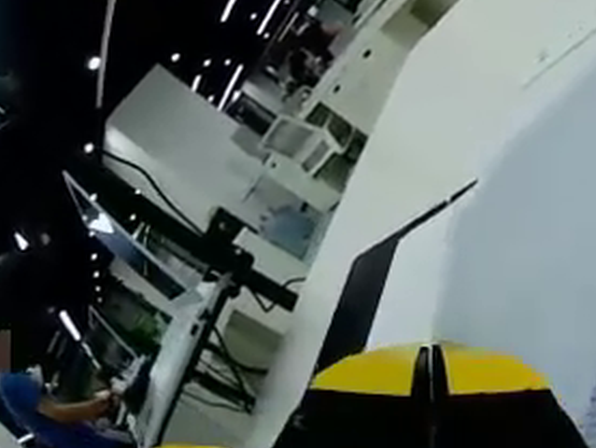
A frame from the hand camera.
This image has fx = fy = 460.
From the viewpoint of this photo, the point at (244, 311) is 209.1 centimetres away.
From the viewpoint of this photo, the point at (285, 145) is 350.0 centimetres away.
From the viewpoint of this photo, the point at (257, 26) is 552.4 centimetres away.
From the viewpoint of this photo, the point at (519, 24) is 48.9 centimetres away.
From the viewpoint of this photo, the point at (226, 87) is 573.4 centimetres away.
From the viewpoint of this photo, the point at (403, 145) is 65.7 centimetres away.
